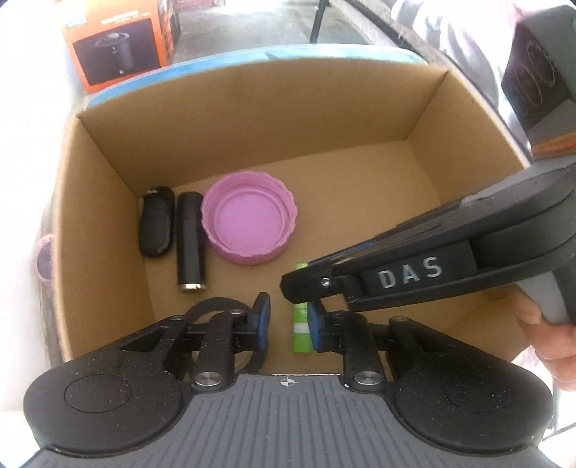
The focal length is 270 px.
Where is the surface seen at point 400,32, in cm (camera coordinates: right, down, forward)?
(29.1, -53.9, 51.1)

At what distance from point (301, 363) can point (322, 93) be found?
197mm

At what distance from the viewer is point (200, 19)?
3.575 feet

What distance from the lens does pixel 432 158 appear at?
238mm

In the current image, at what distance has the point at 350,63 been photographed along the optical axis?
0.512ft

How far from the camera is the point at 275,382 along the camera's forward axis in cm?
6.1

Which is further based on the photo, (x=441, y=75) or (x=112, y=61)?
(x=112, y=61)

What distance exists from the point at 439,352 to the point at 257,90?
0.566 ft

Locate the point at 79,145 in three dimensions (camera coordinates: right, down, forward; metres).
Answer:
(-0.119, -0.052, 0.112)

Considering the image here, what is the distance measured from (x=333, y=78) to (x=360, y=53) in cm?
2.9

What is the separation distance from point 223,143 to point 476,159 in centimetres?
21.2

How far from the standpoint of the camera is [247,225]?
0.664ft

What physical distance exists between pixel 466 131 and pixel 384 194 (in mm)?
100

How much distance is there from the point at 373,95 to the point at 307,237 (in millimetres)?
130

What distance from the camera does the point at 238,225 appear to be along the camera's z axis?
0.201m

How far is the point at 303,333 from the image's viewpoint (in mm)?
172

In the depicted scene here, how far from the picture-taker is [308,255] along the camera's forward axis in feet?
0.686

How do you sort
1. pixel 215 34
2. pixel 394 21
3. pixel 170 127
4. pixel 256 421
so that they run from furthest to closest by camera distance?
pixel 215 34 → pixel 394 21 → pixel 170 127 → pixel 256 421

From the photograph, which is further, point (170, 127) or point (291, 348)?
point (291, 348)

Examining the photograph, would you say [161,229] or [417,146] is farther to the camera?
[417,146]

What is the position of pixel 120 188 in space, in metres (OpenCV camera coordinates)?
(-0.125, -0.037, 0.170)

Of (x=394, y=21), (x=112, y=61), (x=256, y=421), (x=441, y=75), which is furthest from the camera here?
(x=112, y=61)

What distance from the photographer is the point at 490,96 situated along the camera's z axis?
0.343m
